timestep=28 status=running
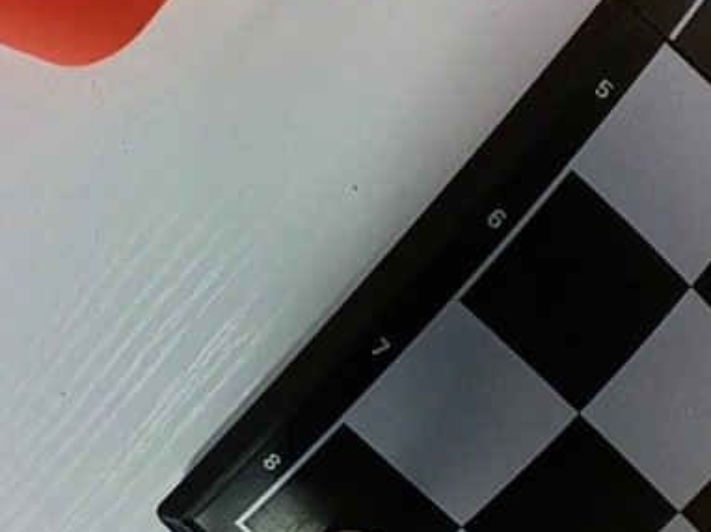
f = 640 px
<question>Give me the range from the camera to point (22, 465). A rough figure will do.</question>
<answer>15 centimetres</answer>
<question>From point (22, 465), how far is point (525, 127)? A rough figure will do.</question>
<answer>15 centimetres</answer>
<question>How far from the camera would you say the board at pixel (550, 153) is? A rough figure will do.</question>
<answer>11 centimetres</answer>
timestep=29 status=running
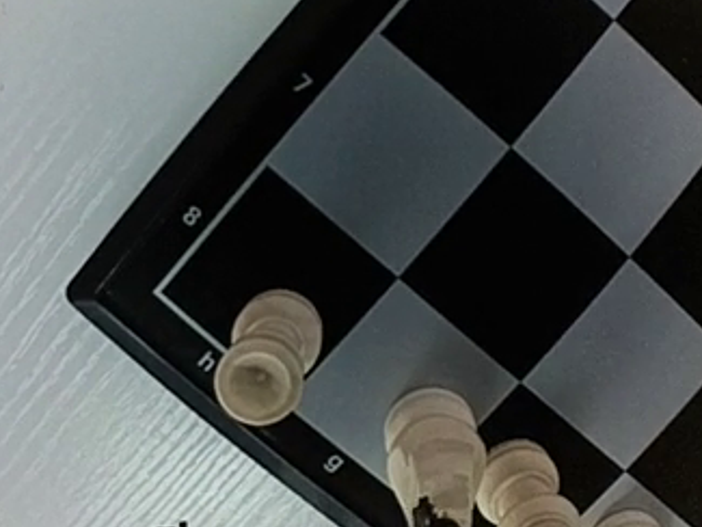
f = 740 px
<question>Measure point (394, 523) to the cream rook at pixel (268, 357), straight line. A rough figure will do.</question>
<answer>6 centimetres</answer>
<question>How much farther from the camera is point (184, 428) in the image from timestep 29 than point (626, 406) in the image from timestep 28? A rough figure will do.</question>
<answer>5 centimetres</answer>
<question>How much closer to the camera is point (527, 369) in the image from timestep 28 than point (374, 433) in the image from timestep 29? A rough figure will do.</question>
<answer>3 centimetres</answer>
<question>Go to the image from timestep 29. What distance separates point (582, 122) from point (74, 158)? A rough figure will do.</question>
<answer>10 centimetres</answer>
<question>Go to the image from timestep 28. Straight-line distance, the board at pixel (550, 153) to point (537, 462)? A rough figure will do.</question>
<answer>6 centimetres</answer>
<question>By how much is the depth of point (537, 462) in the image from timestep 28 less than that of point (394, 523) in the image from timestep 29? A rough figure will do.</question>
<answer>3 centimetres</answer>
